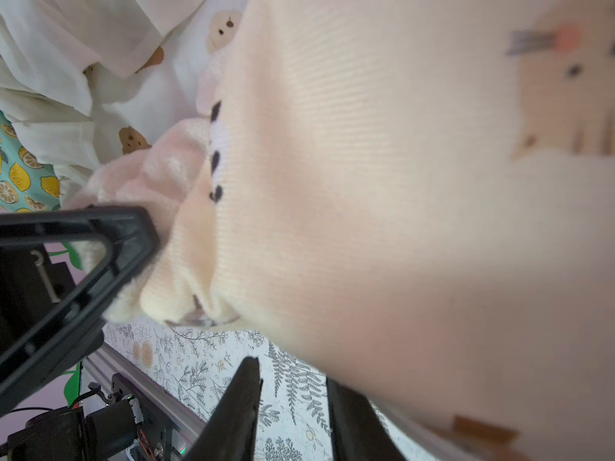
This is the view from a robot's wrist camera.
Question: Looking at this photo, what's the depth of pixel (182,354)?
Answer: ~13.7 inches

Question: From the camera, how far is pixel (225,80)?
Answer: ~2.9 inches

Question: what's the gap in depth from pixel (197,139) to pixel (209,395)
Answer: ~8.5 inches

